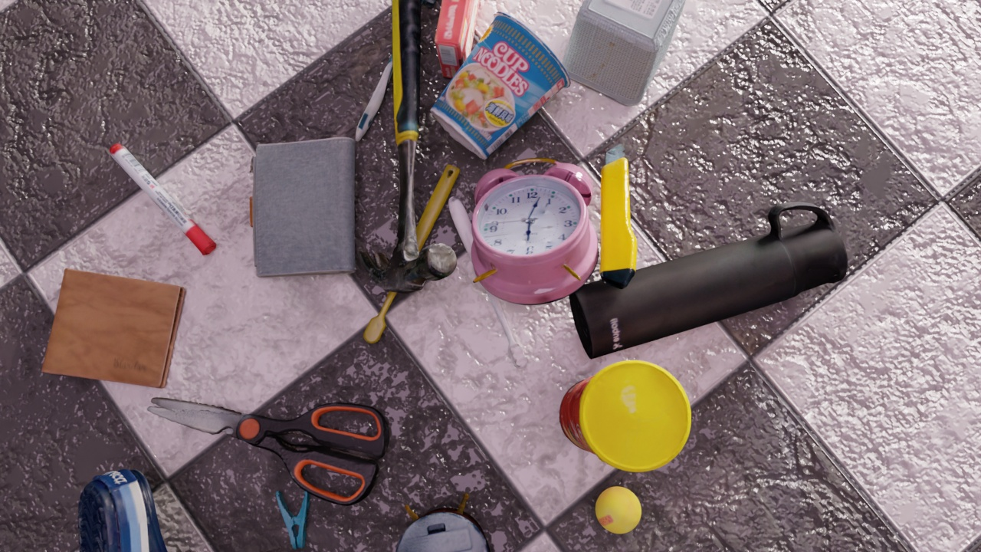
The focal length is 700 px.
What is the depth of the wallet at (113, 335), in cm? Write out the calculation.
Opposite edges: (53, 319), (175, 337)
True size across the view ~ 11.7 cm
Size in pixels = sqrt((175 - 53)**2 + (337 - 319)**2) = 123 px
Depth = focal length * true size / size in pixels = 700 * 11.7 / 123 = 66.6 cm
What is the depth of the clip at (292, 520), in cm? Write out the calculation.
Opposite edges: (304, 491), (302, 548)
True size across the view ~ 5.2 cm
Size in pixels = sqrt((304 - 302)**2 + (548 - 491)**2) = 57 px
Depth = focal length * true size / size in pixels = 700 * 5.2 / 57 = 63.9 cm
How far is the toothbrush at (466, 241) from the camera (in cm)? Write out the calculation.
Opposite edges: (451, 197), (521, 367)
True size across the view ~ 17.6 cm
Size in pixels = sqrt((521 - 451)**2 + (367 - 197)**2) = 184 px
Depth = focal length * true size / size in pixels = 700 * 17.6 / 184 = 67.0 cm
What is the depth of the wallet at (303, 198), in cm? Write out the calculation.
Opposite edges: (303, 140), (303, 274)
True size across the view ~ 12.9 cm
Size in pixels = 274 - 140 = 134 px
Depth = focal length * true size / size in pixels = 700 * 12.9 / 134 = 67.4 cm
